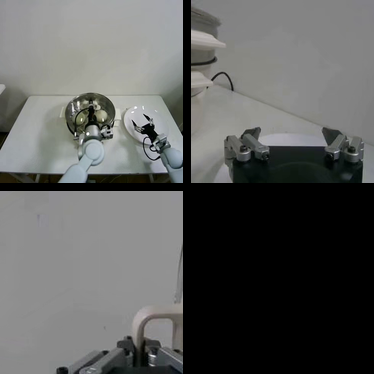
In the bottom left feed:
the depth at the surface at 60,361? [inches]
22.1
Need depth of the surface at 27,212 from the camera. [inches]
20.5
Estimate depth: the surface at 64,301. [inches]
21.3
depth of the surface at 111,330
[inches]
21.2
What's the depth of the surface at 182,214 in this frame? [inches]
19.0
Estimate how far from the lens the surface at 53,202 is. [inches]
20.2
